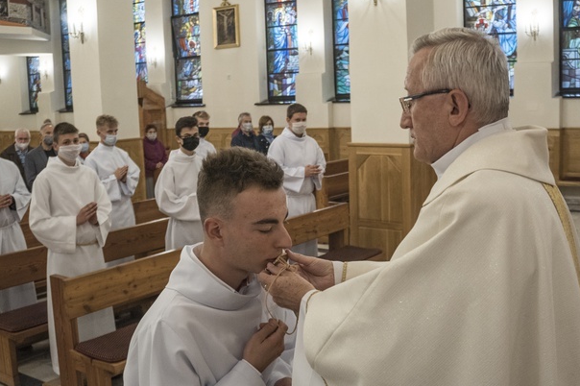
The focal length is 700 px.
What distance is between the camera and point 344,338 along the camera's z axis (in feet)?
5.38

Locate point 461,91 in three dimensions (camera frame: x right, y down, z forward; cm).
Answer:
(45, -26, 180)

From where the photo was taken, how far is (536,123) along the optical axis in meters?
12.2

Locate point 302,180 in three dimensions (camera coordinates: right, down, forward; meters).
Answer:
(0.13, -0.13, 7.73)

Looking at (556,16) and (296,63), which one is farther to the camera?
(296,63)

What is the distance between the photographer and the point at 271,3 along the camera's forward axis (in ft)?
51.6

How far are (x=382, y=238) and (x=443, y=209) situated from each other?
20.2ft

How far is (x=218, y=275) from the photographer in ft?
6.62

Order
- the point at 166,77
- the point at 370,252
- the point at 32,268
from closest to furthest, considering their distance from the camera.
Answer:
the point at 32,268 → the point at 370,252 → the point at 166,77

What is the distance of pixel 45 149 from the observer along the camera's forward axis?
9.39 m

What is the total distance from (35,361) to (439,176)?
15.2ft

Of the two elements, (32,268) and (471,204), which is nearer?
(471,204)

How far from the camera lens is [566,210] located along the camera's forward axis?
6.23 ft

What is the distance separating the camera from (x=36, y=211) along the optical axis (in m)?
5.12

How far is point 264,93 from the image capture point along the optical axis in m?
16.0

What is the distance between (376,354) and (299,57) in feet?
45.4

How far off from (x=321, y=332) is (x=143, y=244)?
16.5ft

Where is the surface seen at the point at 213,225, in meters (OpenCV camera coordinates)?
(-0.22, 0.09, 2.01)

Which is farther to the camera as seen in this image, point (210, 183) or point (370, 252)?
point (370, 252)

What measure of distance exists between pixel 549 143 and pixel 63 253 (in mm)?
9129

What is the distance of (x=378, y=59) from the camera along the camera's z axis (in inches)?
301

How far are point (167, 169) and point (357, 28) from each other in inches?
111

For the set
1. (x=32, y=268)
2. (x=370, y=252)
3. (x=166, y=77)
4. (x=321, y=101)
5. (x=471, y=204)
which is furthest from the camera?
(x=166, y=77)
